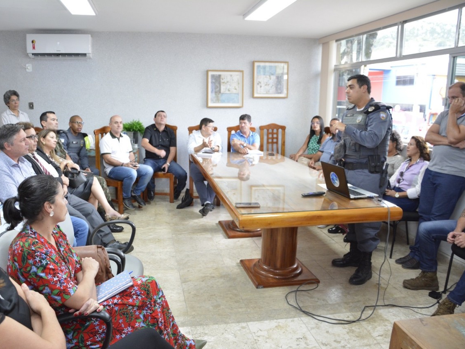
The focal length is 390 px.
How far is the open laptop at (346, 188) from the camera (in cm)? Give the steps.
Endpoints: (322, 172), (378, 195)
Physical span ≈ 41.0 cm
Span in pixels = √((378 - 322)² + (195 - 172)²) = 61 px
Distance = focal length × physical span / span in pixels = 390 × 41.0 / 61 = 262.1 cm
